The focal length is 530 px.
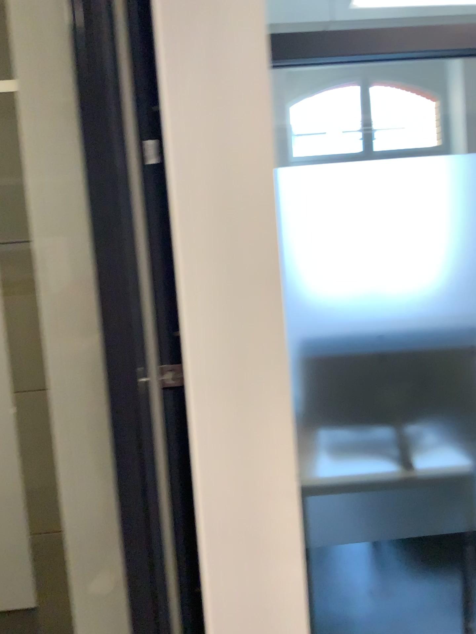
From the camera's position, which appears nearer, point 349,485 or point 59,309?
point 59,309

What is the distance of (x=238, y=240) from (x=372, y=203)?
2.05ft

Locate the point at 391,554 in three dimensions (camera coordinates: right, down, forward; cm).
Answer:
(73, 115, 254)

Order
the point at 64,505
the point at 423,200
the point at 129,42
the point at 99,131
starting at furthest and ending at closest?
the point at 423,200
the point at 64,505
the point at 129,42
the point at 99,131

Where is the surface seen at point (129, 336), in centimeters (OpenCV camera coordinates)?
(-24, 5, 113)

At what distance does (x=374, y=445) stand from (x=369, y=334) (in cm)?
37

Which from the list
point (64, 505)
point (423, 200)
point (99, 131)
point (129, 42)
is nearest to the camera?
point (99, 131)

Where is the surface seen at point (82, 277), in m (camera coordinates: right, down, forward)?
(-0.36, -0.09, 1.21)

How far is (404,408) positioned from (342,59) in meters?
1.10

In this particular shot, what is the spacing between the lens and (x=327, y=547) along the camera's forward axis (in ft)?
8.41

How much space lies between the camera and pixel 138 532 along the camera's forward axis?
115cm

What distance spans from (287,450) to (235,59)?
914 mm

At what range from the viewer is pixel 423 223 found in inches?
65.7

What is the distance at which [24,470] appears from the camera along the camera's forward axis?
185 cm

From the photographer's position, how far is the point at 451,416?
1724 millimetres

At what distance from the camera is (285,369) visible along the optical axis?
4.13 ft

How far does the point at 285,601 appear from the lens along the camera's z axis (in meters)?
1.29

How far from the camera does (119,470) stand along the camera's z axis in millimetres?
1144

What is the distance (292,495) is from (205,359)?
394mm

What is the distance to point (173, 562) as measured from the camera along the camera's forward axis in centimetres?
125

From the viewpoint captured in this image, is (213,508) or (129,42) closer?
(129,42)

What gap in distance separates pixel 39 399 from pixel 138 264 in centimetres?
86
